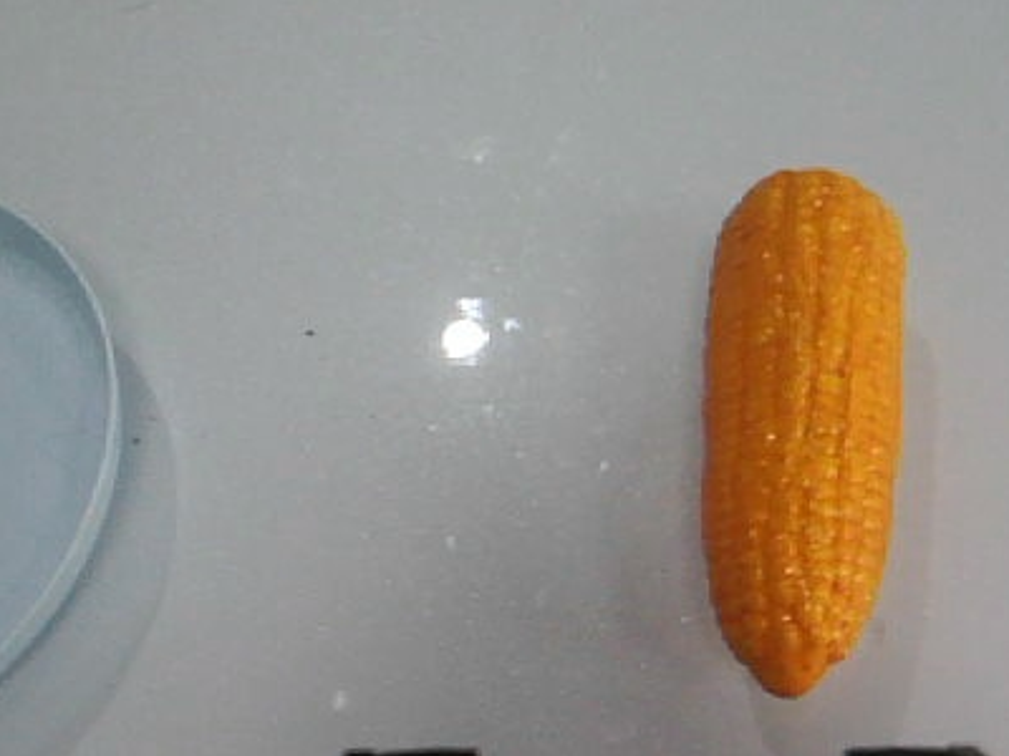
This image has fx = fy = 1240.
the corn est. width ... 4.6 cm
the corn z distance from camera ... 30.0 cm
longest extent of the corn ... 13.2 cm
